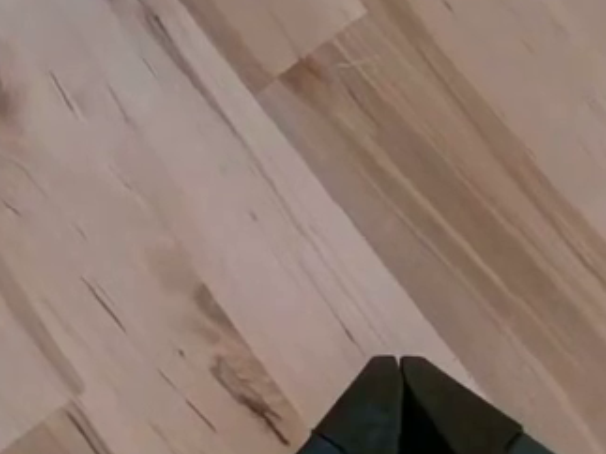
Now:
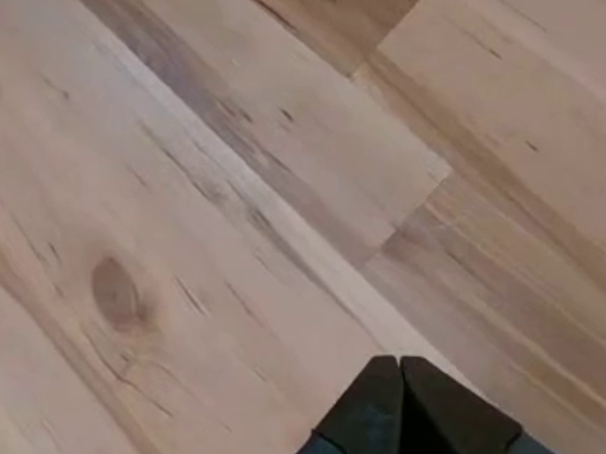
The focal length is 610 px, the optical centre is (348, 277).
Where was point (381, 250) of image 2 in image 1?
[281, 78]
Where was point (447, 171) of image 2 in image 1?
[361, 12]
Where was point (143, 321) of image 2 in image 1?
[2, 112]
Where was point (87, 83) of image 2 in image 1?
out of view
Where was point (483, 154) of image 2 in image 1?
[399, 2]
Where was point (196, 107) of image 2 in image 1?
out of view
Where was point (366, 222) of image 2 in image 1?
[271, 49]
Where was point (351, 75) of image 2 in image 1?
out of view
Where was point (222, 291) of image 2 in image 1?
[100, 93]
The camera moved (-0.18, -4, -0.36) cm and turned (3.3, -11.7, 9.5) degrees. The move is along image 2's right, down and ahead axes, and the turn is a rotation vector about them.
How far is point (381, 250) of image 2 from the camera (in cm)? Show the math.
Match in image 1: (281, 78)
Lens distortion: small
Corrected for the turn = (281, 78) rotated by (-3.3, 11.7, -9.5) degrees = (377, 121)
Disparity in y = 121 − 250 = -129 px
Pixels from centre = 121 − 277 = -156 px
Depth = (focal length × move down − pixels from centre × move ahead) ÷ disparity = (610 × (-4) − (-156) × (-0.36)) ÷ (-129) = (-2440 − 56.16) ÷ (-129) = -2496.16 ÷ (-129) = 19.4 cm
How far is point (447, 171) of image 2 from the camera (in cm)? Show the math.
Match in image 1: (361, 12)
Lens distortion: small
Corrected for the turn = (361, 12) rotated by (-3.3, 11.7, -9.5) degrees = (444, 40)
Disparity in y = 40 − 171 = -131 px
Pixels from centre = 40 − 277 = -237 px
Depth = (focal length × move down − pixels from centre × move ahead) ÷ disparity = (610 × (-4) − (-237) × (-0.36)) ÷ (-131) = (-2440 − 85.32) ÷ (-131) = -2525.32 ÷ (-131) = 19.3 cm
